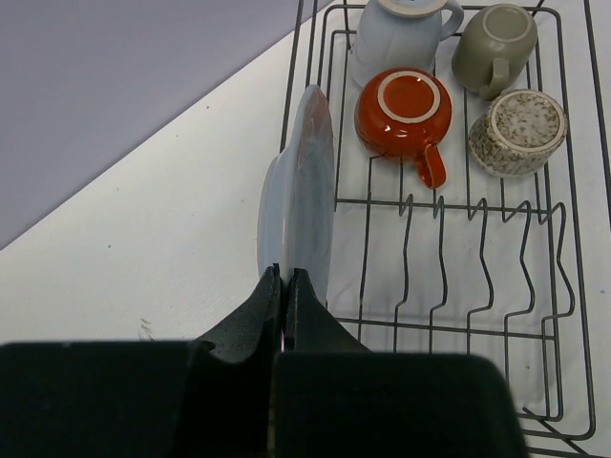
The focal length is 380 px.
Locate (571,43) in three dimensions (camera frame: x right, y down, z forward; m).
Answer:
(0.287, -0.202, 0.397)

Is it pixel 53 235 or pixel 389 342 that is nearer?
pixel 389 342

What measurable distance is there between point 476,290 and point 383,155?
150 millimetres

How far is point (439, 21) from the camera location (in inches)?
12.39

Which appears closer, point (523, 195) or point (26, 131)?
point (26, 131)

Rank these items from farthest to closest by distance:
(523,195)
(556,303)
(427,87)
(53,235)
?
(53,235)
(523,195)
(556,303)
(427,87)

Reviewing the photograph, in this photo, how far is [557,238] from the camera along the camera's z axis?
0.35 meters

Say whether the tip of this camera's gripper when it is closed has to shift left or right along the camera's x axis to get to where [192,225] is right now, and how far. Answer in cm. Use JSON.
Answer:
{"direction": "left", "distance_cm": 10.8}

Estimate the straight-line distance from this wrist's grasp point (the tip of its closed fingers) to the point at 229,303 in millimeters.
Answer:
224

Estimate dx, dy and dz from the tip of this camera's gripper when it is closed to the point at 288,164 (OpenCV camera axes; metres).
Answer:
(0.000, -0.044, -0.001)

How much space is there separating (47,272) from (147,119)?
18.9cm

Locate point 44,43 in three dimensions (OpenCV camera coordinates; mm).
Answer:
(-188, -136, 268)

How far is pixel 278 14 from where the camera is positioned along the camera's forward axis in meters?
0.40

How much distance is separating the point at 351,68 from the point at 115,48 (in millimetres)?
217

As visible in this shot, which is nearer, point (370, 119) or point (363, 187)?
point (370, 119)

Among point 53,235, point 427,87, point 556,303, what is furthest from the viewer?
point 53,235

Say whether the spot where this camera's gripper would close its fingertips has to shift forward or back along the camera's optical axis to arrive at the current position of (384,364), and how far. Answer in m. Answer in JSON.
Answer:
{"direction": "back", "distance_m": 0.116}

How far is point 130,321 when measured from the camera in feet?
1.19

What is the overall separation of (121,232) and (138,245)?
0.03 metres

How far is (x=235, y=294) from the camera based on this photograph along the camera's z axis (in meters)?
0.36

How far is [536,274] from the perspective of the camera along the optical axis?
0.34 m

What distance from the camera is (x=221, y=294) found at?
0.36 metres

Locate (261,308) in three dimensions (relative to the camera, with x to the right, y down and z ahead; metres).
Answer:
(-0.012, 0.021, 0.100)

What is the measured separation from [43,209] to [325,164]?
33.9cm

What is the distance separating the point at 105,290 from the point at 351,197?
0.864ft

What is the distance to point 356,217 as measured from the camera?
0.36 metres

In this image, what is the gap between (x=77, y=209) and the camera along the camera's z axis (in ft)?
1.30
